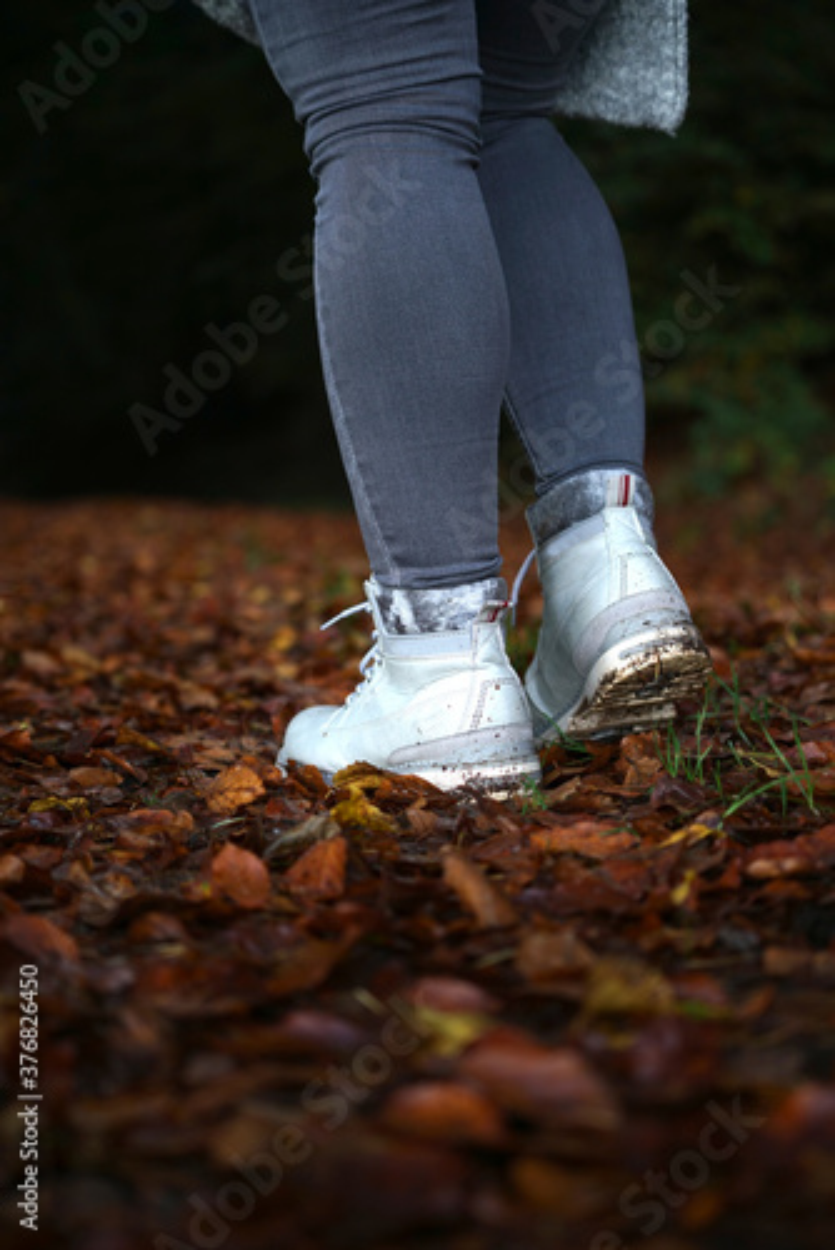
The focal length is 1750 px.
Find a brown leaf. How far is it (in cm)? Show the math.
Position in the image: (541, 1081)
Edges: (466, 1053), (616, 1113)
Span in the image = √((616 - 466)² + (1113 - 1053)²) = 162 px
True span ≈ 7.0 cm
Distance = focal length · true span / span in the image = 1750 · 7.0 / 162 = 75.6 cm
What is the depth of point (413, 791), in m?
1.124
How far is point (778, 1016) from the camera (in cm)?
82.0
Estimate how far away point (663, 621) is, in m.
1.143
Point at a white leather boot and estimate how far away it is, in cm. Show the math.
Position in the image: (608, 613)
Edges: (593, 471), (618, 733)
Span in the image = √((618 - 593)² + (733 - 471)²) = 263 px
True span ≈ 17.7 cm
Distance = focal length · true span / span in the image = 1750 · 17.7 / 263 = 117.8 cm
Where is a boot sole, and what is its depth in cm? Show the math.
Position in the image: (471, 776)
Edges: (281, 766), (541, 776)
Span in the image = √((541 - 281)² + (776 - 766)²) = 260 px
True span ≈ 16.8 cm
Distance = focal length · true span / span in the image = 1750 · 16.8 / 260 = 113.1 cm
